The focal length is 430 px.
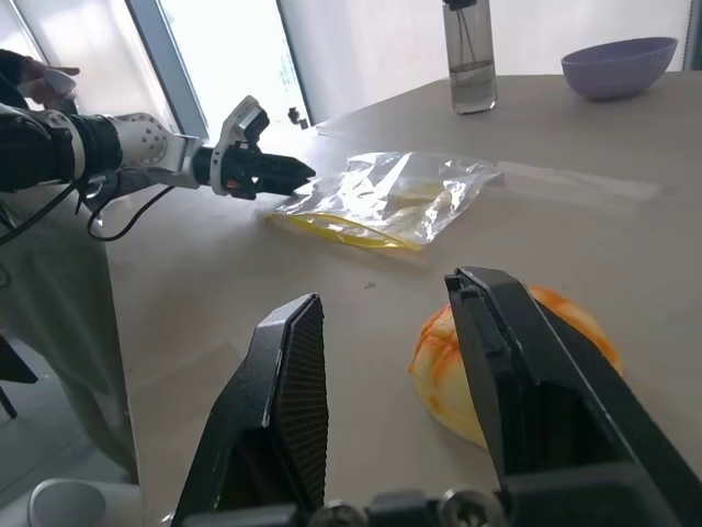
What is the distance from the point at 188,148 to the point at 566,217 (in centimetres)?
42.1

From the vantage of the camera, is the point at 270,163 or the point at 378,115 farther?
the point at 378,115

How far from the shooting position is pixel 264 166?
517 millimetres

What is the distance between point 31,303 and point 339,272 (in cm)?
78.2

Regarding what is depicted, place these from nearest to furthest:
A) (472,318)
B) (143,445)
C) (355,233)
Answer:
(472,318), (143,445), (355,233)

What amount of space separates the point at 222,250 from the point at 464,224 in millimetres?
246

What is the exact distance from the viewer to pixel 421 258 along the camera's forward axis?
1.109 feet

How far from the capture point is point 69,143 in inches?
16.16

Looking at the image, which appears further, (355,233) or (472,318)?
(355,233)

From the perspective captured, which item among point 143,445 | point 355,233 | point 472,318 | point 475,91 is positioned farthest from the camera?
point 475,91

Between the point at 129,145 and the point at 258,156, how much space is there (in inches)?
5.51

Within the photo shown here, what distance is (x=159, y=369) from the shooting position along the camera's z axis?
1.033ft

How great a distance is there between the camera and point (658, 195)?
0.330 m

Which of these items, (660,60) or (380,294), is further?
(660,60)

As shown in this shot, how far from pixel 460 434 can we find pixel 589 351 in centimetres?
13.8

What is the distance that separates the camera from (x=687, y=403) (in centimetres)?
17.9

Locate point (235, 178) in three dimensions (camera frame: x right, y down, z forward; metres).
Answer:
(-0.130, -0.102, 0.519)

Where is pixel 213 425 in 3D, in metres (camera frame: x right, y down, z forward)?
(-0.020, 0.024, 0.065)

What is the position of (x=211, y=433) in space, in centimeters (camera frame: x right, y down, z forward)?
(-2.0, 2.5, 6.4)

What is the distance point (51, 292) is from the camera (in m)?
0.833

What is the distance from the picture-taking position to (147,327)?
36.7 cm

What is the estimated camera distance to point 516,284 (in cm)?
7.9

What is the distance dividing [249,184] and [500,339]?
48.6cm
